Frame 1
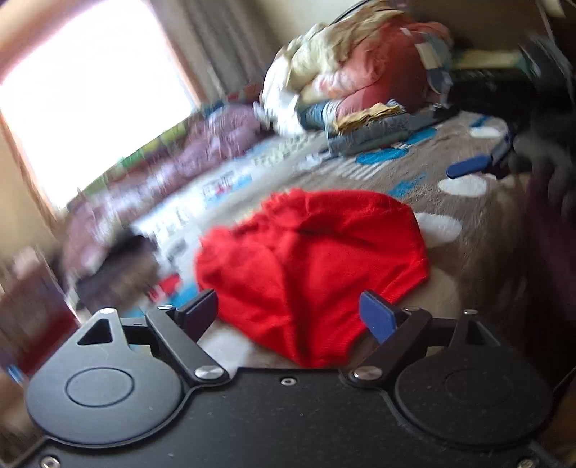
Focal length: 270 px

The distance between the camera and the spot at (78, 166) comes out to 5 feet.
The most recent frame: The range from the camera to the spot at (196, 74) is 5 feet.
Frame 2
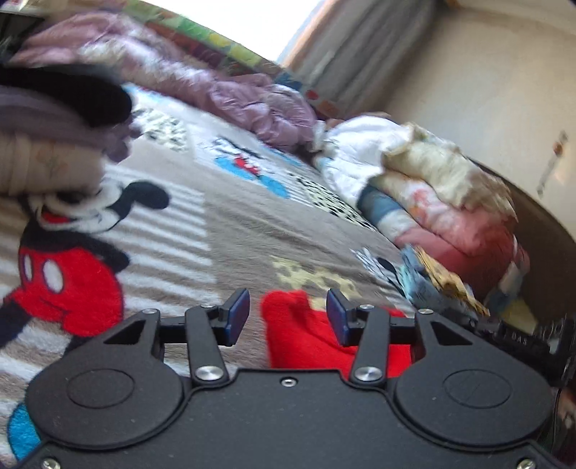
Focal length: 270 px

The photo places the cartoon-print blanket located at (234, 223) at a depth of 1 foot.
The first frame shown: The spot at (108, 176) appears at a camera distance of 5 feet.
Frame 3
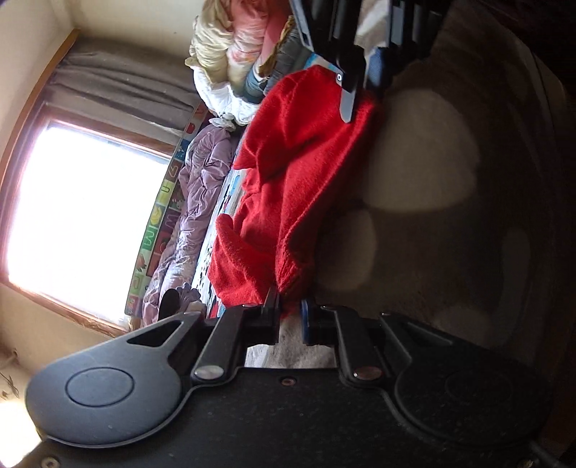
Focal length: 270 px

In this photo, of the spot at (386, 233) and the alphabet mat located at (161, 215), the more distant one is the alphabet mat located at (161, 215).
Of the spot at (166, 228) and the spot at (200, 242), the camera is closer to the spot at (200, 242).
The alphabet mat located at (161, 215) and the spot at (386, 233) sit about 6 feet from each other.
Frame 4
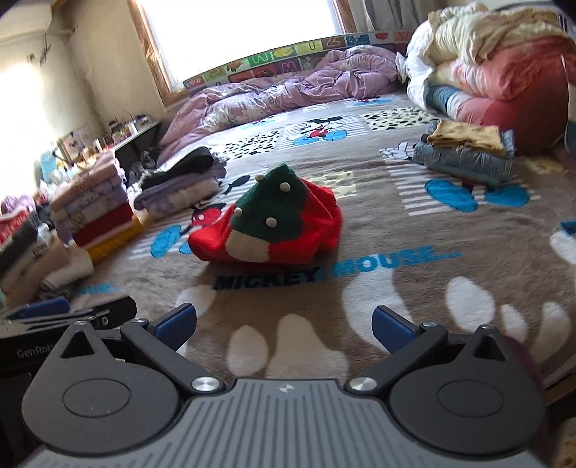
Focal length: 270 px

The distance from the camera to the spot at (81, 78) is 5 feet.
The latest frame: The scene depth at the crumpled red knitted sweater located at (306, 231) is 1 foot.
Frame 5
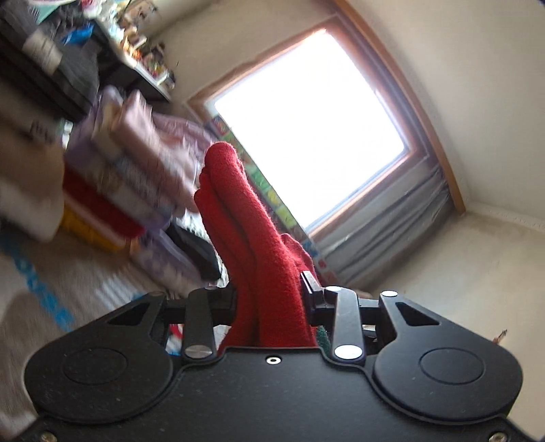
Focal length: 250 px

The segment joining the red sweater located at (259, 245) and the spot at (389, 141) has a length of 8 feet.
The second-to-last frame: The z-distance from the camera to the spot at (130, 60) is 5 feet.
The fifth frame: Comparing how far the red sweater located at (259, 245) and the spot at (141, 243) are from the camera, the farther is the spot at (141, 243).
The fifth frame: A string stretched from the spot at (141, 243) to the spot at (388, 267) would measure 7 feet.
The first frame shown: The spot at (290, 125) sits 4 feet from the camera.
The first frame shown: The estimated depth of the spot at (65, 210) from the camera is 5 feet.
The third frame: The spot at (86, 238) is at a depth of 5 feet.
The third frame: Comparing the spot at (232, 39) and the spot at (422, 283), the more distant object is the spot at (232, 39).
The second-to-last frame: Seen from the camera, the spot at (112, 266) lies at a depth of 2 feet.
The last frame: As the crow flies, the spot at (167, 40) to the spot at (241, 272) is 8 feet.
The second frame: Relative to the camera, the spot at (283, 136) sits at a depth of 4 feet.
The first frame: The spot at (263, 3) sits 5 feet from the camera.
